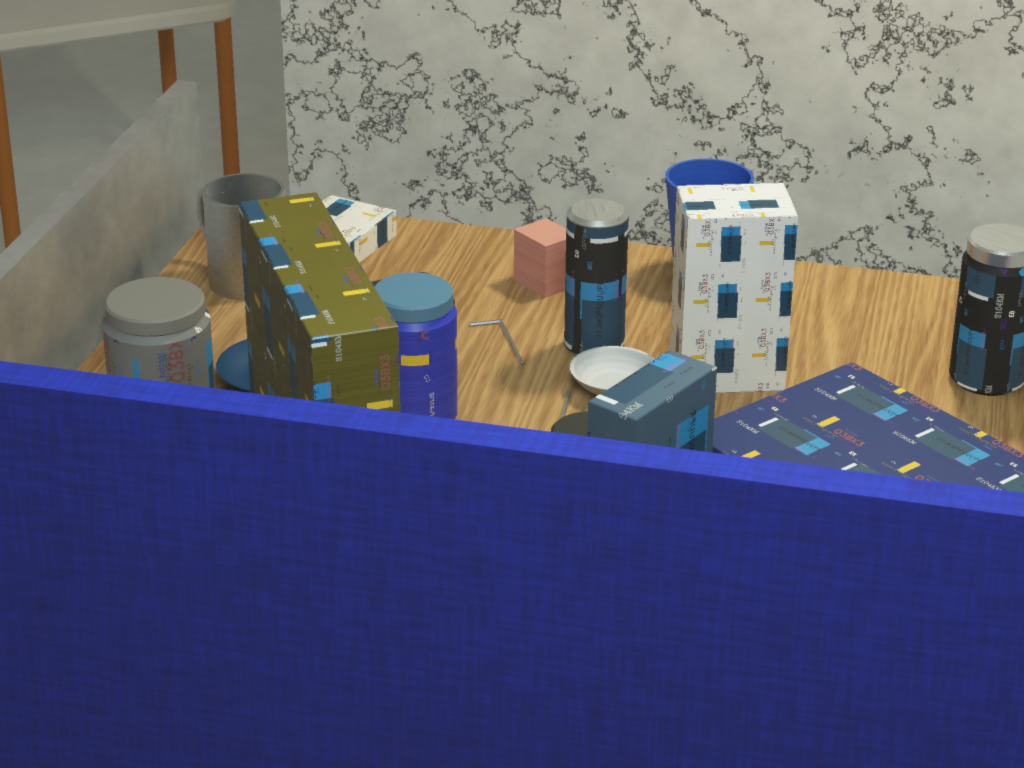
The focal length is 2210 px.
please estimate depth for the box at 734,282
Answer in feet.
6.0
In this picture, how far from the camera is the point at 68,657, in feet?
3.8
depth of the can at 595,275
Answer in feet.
6.2
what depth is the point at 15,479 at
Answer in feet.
3.6
